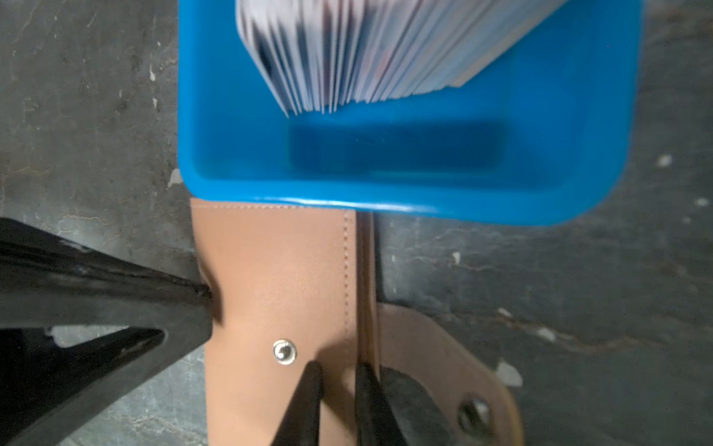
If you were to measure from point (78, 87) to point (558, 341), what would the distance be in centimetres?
26.9

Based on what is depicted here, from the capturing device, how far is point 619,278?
0.253 ft

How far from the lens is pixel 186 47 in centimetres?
7.1

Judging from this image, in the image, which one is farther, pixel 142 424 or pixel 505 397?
pixel 142 424

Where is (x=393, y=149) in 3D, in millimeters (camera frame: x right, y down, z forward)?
(12, -24, 93)

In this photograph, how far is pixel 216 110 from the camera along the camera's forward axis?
77mm

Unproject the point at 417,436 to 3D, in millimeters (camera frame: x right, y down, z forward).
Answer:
(22, 72, 99)

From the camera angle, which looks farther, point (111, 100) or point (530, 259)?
point (111, 100)

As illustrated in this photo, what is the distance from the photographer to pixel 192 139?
0.073 m

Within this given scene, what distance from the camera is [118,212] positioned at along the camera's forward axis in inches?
6.00

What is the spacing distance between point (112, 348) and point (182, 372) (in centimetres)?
6.9

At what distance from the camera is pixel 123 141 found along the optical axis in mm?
146

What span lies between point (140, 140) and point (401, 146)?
0.143 m

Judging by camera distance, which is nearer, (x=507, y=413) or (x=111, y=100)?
(x=507, y=413)

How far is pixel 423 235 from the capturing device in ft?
0.307

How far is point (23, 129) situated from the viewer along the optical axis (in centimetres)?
18.6

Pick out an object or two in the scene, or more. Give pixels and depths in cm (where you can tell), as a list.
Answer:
- folded holder [272,271]: 9.8 cm
- tray [388,203]

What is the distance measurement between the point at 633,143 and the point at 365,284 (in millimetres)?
83
